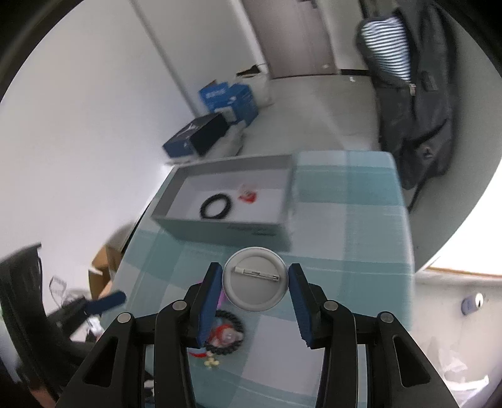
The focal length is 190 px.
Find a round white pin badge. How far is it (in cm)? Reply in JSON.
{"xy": [255, 290], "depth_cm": 11.3}
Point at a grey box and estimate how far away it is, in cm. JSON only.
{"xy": [226, 228], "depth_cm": 20.1}
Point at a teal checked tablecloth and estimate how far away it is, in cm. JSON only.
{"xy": [345, 226], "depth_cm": 21.2}
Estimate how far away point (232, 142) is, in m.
1.067
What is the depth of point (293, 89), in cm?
159.3
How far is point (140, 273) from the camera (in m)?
0.271
